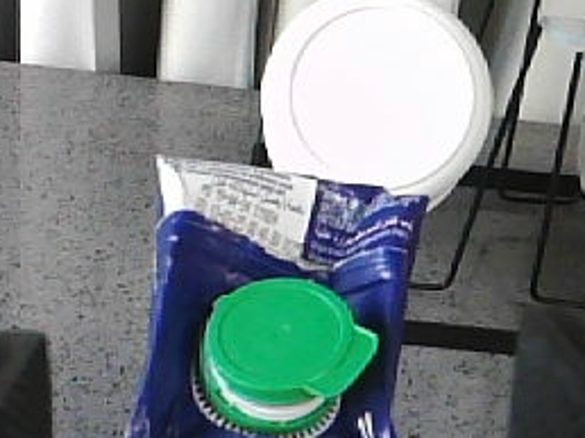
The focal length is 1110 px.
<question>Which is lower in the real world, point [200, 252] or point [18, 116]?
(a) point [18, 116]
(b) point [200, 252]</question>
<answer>(a)</answer>
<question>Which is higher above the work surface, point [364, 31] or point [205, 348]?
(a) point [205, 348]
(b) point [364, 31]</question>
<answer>(a)</answer>
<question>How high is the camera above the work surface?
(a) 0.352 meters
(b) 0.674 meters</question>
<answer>(a)</answer>
